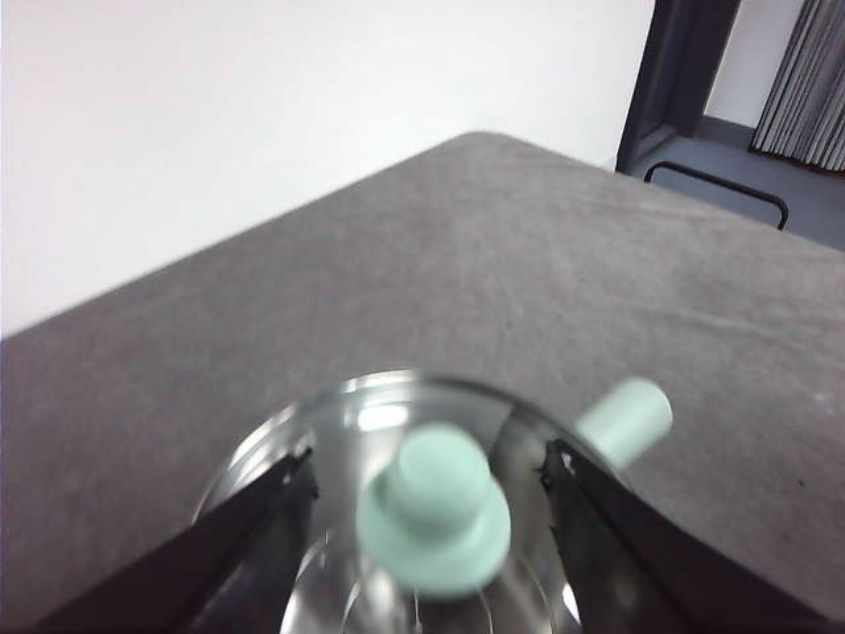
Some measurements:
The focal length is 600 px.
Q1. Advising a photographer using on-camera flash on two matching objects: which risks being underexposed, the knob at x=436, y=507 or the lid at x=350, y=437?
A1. the lid

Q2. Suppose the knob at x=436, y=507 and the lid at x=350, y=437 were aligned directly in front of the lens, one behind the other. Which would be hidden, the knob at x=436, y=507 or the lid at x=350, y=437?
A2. the lid

